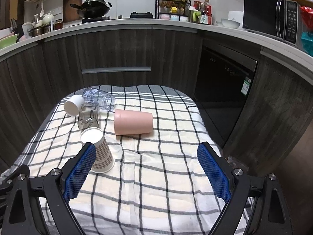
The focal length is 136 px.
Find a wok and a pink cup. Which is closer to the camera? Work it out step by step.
Wok: pixel (95, 9), depth ≈ 91.5 cm
Pink cup: pixel (133, 121), depth ≈ 36.3 cm
Depths: 36.3 < 91.5
Closer to the camera: pink cup
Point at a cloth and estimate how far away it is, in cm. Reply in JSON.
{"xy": [155, 153], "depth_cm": 33.1}
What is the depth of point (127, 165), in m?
0.302
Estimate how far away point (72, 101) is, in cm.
41.8
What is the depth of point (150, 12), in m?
1.261
